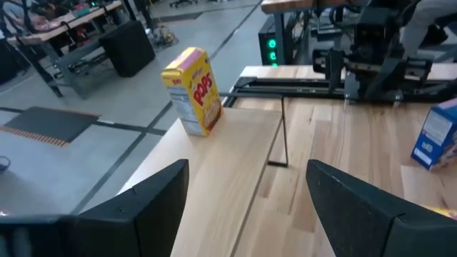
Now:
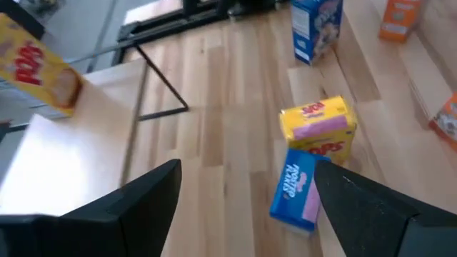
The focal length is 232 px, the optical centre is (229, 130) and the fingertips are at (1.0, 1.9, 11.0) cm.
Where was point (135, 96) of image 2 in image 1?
[269, 141]
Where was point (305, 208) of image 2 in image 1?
out of view
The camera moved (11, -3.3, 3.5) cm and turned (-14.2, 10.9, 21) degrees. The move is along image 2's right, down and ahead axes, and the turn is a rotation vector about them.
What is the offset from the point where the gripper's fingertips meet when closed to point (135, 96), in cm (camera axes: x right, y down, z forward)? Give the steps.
In image 1: (269, 141)
Lens distortion: small
With the camera's turn undone = (269, 141) rotated by (14.2, -10.9, -21) degrees = (216, 77)
Shift in x = 216 - 135 = 81 px
Pixels from centre = 216 - 229 = -13 px
Depth = (focal length · move right - pixels from centre · move ahead) / shift = (232 · 11 - (-13) · 3.5) / 81 = (2552 - (-45.5)) / 81 = 2597.5 / 81 = 32.1 cm
Right of the camera ≈ -13.2 cm
Down from the camera ≈ -4.7 cm
Offset = (right, down, depth) - fingertips = (-13.2, -4.7, 32.1) - (1.0, 1.9, 11.0) = (-14.2, -6.6, 21.1) cm
Is that point where the fingertips would close? no
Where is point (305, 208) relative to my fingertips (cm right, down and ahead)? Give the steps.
In image 1: out of view, so can't triangulate
Estimated depth ≈ 20.8 cm
Right of the camera = (x - centre x) · depth / focal length = (305 - 229) · 20.8 / 232 = 6.8 cm
Down from the camera = (y - centre y) · depth / focal length = (208 - 130) · 20.8 / 232 = 7.0 cm
Offset = (right, down, depth) - fingertips = (6.8, 7.0, 20.8) - (1.0, 1.9, 11.0) = (5.8, 5.1, 9.8) cm
Is that point where the fingertips would close? no
